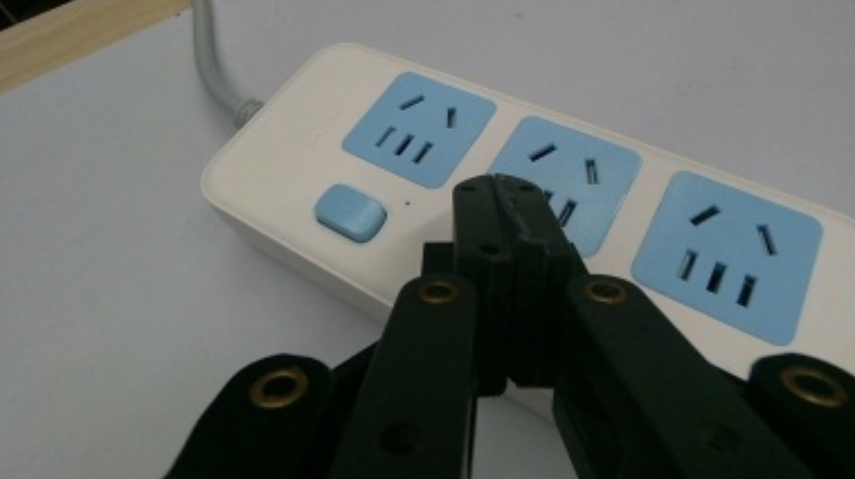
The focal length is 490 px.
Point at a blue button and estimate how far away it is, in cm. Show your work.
Position in the image: (352, 212)
Edges: (340, 233), (361, 191)
Size in pixels = sqrt((361 - 340)**2 + (233 - 191)**2) = 47 px
Physical size ~ 1.2 cm
Depth = focal length * physical size / size in pixels = 490 * 1.2 / 47 = 12.5 cm
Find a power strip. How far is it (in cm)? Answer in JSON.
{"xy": [761, 270], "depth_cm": 10.6}
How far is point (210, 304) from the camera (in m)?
0.150
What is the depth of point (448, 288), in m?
0.074
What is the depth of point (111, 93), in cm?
20.7
